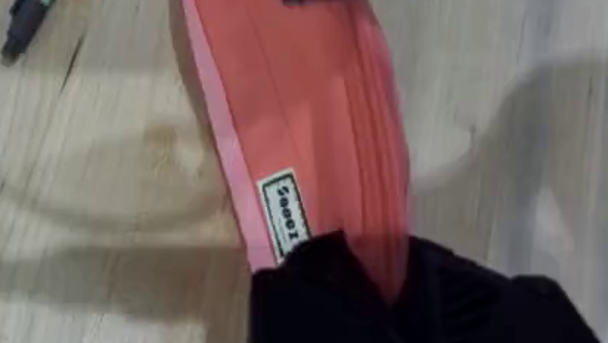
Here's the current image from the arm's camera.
Checking: how far is the surface at (306,189) from my camera right now, in cm? Just the number.
20.3
Checking: how far is the surface at (12,28) from my camera right now, in cm? Just the number.
25.1
Checking: how far is the surface at (261,83) from my camera right now, in cm? Just the number.
21.1
Checking: how far is the surface at (121,80) from my camera right now, in cm? Just the number.
26.4
Checking: how far is the surface at (532,17) from my camera right now, in cm? Just the number.
32.9
Checking: how far is the surface at (11,175) from my camera right now, in cm? Just the number.
24.0
distance from camera to the surface at (425,71), in cm? Just the number.
30.4
Using depth, how far is the surface at (425,71) from the surface at (261,83), in cm? Just the number.
12.5
